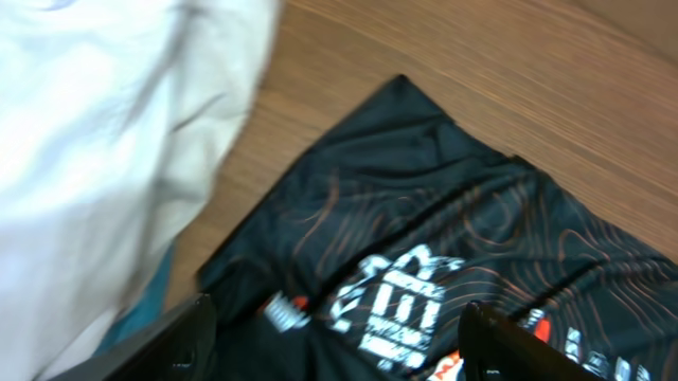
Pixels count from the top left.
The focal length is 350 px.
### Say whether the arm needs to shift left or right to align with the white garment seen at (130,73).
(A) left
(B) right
A

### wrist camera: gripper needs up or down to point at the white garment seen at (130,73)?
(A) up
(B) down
A

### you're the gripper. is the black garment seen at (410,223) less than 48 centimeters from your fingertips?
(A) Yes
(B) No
A

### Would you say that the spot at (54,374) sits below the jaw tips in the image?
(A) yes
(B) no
A

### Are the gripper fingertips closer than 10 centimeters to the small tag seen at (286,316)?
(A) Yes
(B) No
B

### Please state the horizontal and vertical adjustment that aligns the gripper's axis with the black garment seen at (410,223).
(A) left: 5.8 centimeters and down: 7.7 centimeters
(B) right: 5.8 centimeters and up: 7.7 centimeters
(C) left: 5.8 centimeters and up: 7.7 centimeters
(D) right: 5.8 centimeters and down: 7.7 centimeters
D

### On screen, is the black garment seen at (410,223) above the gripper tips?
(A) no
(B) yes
B

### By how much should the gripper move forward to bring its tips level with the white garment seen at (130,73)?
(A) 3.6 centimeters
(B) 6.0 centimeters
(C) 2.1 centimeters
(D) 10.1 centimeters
D

